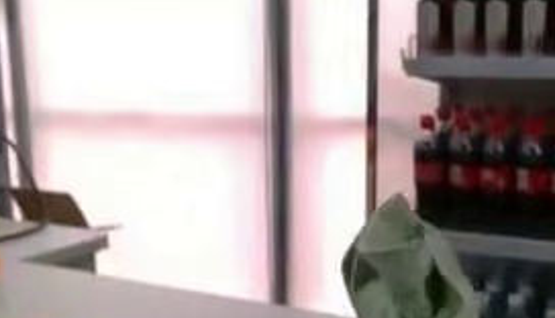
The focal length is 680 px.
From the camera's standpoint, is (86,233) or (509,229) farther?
(509,229)

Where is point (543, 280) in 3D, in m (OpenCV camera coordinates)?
(0.607, 0.275, 1.455)

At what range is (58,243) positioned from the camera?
1133 millimetres

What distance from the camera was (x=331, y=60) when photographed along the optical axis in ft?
7.089

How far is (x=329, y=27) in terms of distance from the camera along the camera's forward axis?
7.059 feet

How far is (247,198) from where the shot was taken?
2386mm

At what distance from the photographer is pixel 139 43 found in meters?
2.535

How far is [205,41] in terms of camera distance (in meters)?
2.390

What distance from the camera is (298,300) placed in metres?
2.334

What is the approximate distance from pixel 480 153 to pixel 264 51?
1.090 m

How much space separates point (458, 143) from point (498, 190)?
127 mm

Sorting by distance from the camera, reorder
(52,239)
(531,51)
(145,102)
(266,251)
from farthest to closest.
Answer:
(145,102) > (266,251) > (531,51) > (52,239)

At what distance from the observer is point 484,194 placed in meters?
1.311

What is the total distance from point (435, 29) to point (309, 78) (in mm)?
876

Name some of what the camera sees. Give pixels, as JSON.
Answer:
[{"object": "pinched cloth", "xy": [413, 292]}]

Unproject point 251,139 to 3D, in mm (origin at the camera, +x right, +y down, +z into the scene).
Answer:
(-78, -63, 2344)

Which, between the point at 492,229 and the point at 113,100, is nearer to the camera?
the point at 492,229

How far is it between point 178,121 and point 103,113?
13.77 inches
